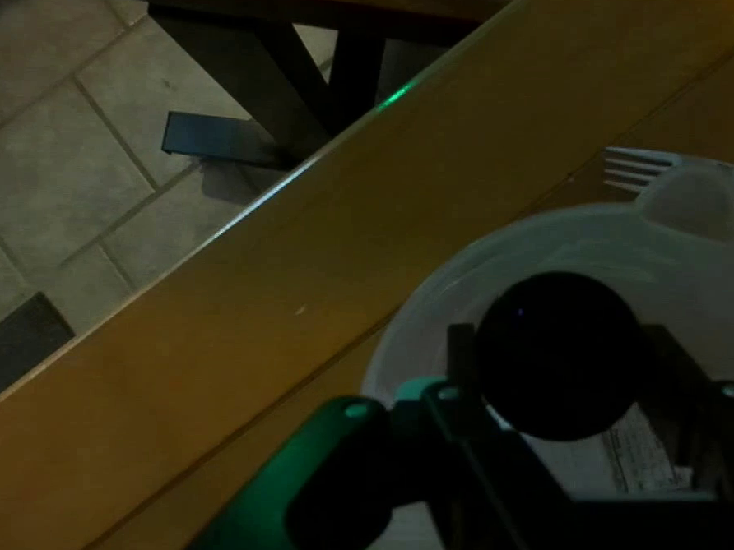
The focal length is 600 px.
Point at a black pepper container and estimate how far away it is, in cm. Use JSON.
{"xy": [557, 349], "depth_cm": 15.9}
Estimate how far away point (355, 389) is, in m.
0.284
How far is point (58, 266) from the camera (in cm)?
121.4
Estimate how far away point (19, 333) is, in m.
1.199
